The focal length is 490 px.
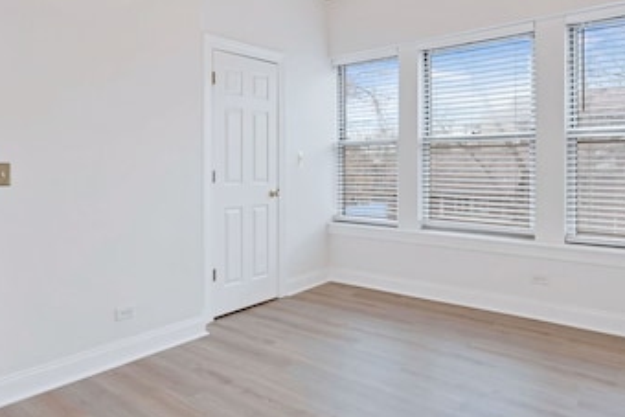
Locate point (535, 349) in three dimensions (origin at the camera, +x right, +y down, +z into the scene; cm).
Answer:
(144, 89, 343)

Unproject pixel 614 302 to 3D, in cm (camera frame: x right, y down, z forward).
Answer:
(212, 63, 372)

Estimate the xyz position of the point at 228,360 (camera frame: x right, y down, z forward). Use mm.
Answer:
(-533, 936, 3198)

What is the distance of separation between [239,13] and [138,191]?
1.84 metres

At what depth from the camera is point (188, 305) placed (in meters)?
3.55

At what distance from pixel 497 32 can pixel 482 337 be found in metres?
2.38

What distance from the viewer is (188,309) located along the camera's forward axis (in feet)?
11.6

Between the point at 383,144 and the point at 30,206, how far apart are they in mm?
3250

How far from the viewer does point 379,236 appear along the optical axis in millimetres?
4860

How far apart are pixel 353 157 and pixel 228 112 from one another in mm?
1609

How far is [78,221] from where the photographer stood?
9.29ft

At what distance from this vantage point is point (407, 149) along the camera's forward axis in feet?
15.3

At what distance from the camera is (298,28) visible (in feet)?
15.2

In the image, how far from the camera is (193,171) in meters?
3.51

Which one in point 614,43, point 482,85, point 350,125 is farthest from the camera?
point 350,125

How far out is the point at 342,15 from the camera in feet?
16.0

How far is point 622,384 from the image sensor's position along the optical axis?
2954mm

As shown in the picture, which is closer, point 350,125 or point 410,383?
point 410,383

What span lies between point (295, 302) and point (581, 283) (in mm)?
2242

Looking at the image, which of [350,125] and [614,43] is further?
[350,125]

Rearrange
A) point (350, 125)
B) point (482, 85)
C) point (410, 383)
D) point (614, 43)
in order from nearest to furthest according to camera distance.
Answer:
point (410, 383)
point (614, 43)
point (482, 85)
point (350, 125)

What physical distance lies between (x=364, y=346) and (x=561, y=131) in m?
2.17

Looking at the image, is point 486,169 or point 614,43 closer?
point 614,43
